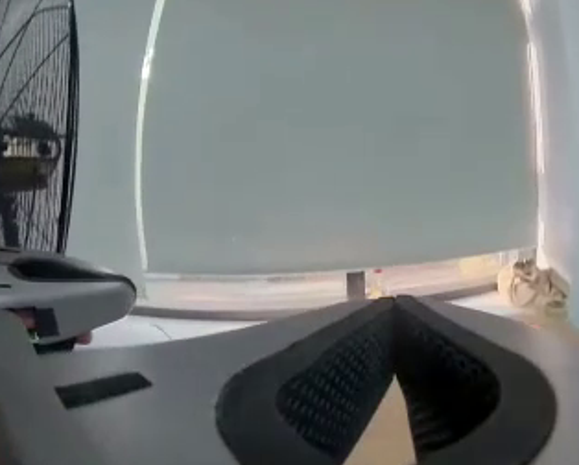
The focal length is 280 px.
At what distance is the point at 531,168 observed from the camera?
3.103 ft

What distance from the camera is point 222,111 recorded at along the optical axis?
3.387ft

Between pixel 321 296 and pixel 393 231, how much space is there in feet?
1.435

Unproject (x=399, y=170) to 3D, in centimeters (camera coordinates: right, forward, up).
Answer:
(42.1, 101.0, 23.5)

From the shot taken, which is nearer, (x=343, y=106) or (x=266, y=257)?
(x=343, y=106)

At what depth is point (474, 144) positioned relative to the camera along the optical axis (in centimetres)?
95.4

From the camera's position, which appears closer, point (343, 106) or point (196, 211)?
point (343, 106)

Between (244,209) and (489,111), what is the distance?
1.128m

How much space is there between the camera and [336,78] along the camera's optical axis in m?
0.960

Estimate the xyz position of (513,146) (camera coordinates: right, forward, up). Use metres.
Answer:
(0.999, 0.934, 0.359)

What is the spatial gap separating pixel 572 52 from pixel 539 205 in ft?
2.597

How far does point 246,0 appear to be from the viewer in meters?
0.930

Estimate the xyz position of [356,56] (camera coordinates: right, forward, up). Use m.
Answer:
(0.224, 0.931, 0.688)

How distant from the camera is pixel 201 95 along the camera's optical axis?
3.371 ft

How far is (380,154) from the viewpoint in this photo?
100.5 cm

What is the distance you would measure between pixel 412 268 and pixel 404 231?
0.578 ft

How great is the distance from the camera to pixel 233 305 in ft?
4.327

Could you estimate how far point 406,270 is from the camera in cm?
123.1

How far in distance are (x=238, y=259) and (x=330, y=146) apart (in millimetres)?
555

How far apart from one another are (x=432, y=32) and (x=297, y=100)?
0.669 metres
